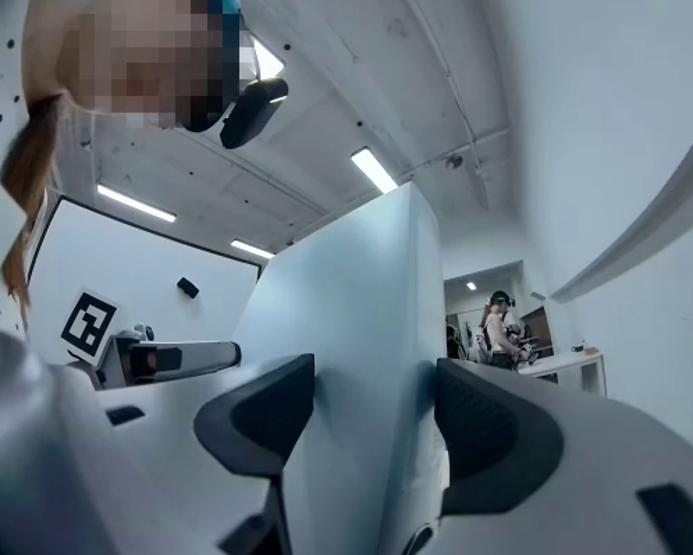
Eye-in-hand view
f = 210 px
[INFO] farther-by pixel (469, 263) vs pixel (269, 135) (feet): 3.0
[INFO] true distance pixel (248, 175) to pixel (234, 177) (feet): 0.8
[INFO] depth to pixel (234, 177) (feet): 9.4
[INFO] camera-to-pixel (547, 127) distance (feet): 2.7
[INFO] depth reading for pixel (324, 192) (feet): 10.4
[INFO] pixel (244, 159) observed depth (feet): 8.0
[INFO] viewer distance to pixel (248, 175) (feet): 9.3
